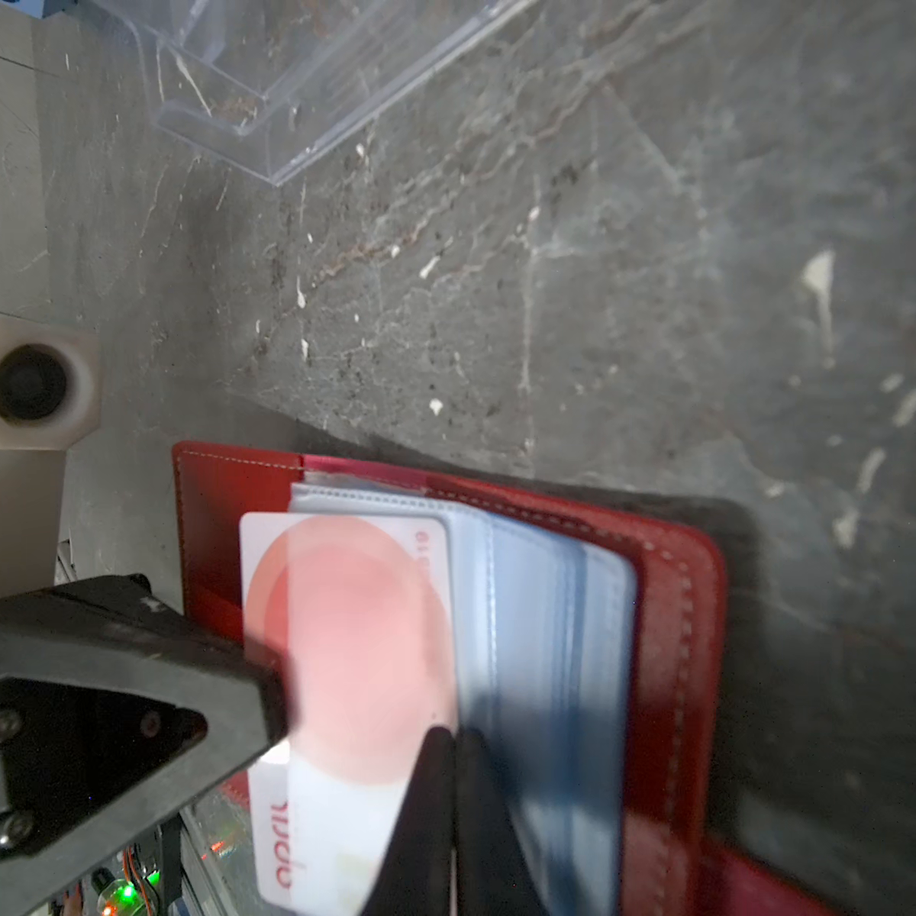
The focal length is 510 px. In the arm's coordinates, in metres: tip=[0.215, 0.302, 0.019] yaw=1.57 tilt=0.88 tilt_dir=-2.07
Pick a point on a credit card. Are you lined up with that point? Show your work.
Credit card: pixel (345, 580)
Going straight down, the gripper lands at: (491, 726)
Error right in the picture ≈ -0.024 m
Error up in the picture ≈ 0.027 m
Picture right, in the arm's axes = (cos(yaw), sin(yaw)) = (cos(1.57), sin(1.57)) = (0.001, 1.000)
Picture up, in the arm's axes = (-sin(yaw), cos(yaw)) = (-1.000, 0.001)
Move = error right × picture right + error up × picture up = -0.024 × (0.001, 1.000) + 0.027 × (-1.000, 0.001) = (-0.027, -0.024) m
Goal = tip + move = (0.215, 0.302) + (-0.027, -0.024) = (0.188, 0.278) m
Length of the move = √((-0.027)² + (-0.024)²) = 0.036 m
Lined up (within 0.02 m)? 0.036 ≥ 0.02, so no
